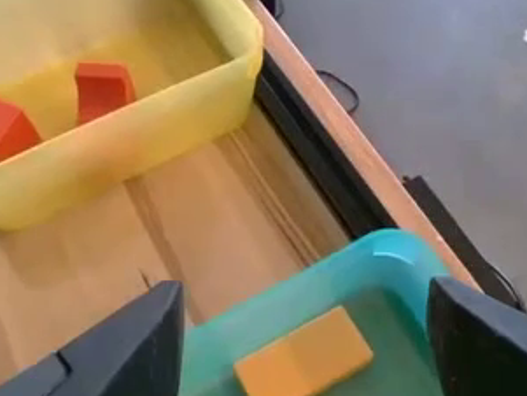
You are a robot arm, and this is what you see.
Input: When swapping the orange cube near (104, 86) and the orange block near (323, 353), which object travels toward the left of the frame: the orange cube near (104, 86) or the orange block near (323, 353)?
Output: The orange block.
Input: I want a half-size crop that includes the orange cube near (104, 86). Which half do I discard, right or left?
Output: Right.
